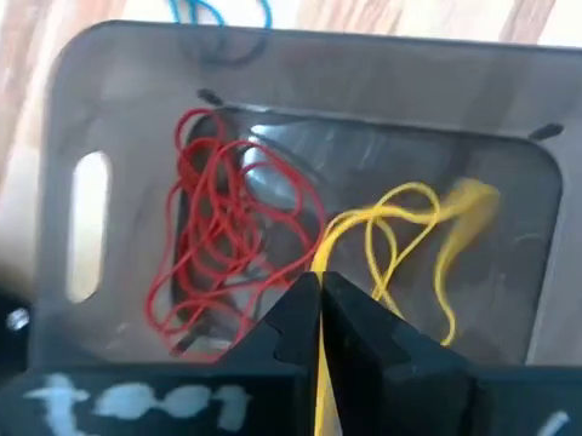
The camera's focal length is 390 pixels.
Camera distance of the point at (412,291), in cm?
It's about 18.6 centimetres away.
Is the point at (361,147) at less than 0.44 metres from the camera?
yes
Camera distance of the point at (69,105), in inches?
About 8.4 inches from the camera.
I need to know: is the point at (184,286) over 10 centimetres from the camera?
yes
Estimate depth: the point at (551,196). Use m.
0.171 metres or so.
